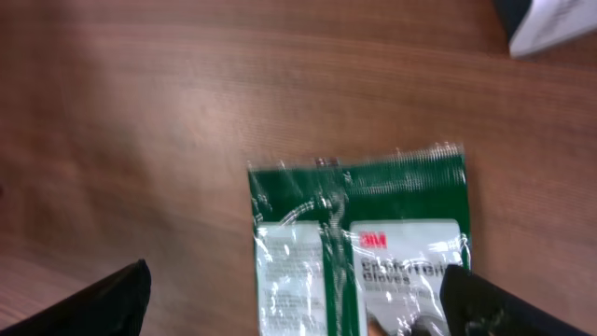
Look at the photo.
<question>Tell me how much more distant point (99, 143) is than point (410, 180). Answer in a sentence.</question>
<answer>Point (99, 143) sits deeper in the scene than point (410, 180), by 3.3 in.</answer>
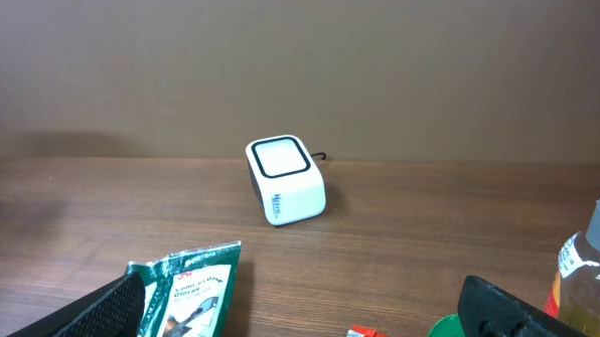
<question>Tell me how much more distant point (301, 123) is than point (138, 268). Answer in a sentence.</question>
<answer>Point (301, 123) sits deeper in the scene than point (138, 268), by 9.7 in.</answer>
